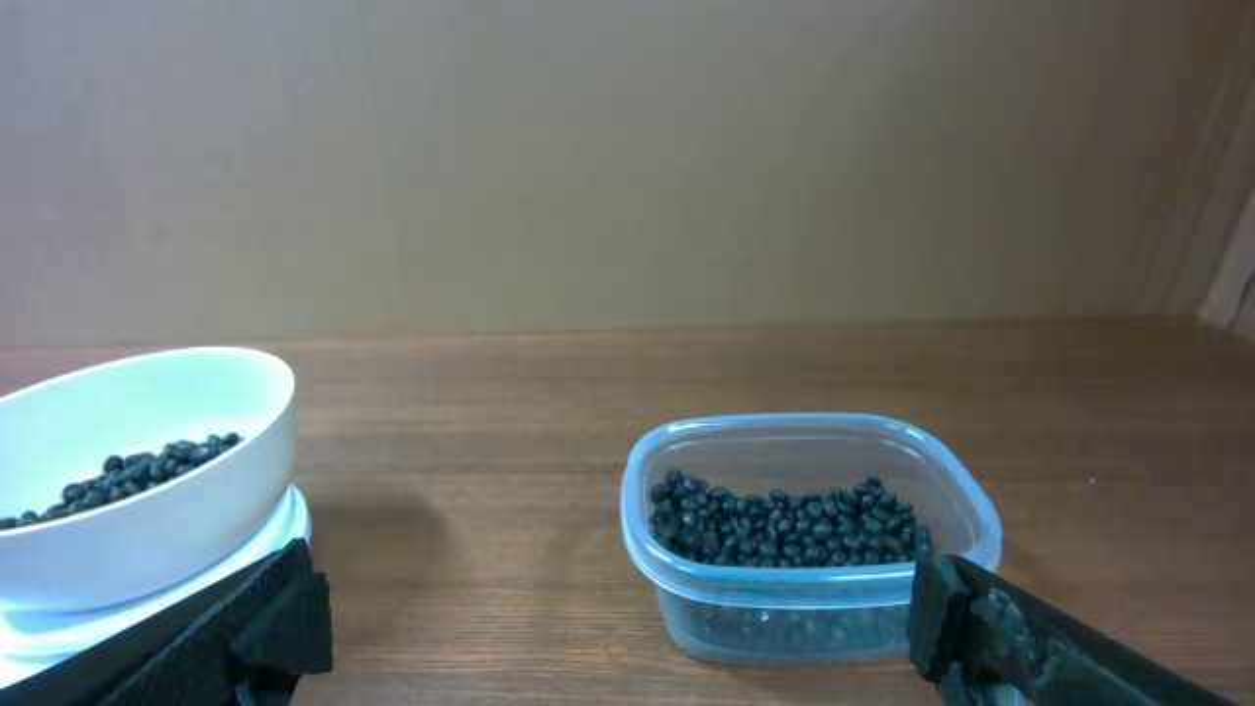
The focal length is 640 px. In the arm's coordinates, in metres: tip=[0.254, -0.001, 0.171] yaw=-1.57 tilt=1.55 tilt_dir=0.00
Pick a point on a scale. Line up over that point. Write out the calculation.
Scale: at (46, 638)
Where the gripper would land: below the picture
Gap right in the picture ~ -0.255 m
Gap up in the picture ~ 0.119 m
Picture right, in the arm's axes = (cos(yaw), sin(yaw)) = (cos(-1.57), sin(-1.57)) = (0.001, -1.000)
Picture up, in the arm's axes = (-sin(yaw), cos(yaw)) = (1.000, 0.001)
Move = gap right * picture right + gap up * picture up = -0.255 * (0.001, -1.000) + 0.119 * (1.000, 0.001) = (0.119, 0.255) m
New position = tip + move = (0.254, -0.001) + (0.119, 0.255) = (0.373, 0.254) m
Distance to move = sqrt(0.119**2 + 0.255**2) = 0.281 m
Lined up to begin with (within 0.02 m)? 0.281 >= 0.02, so no
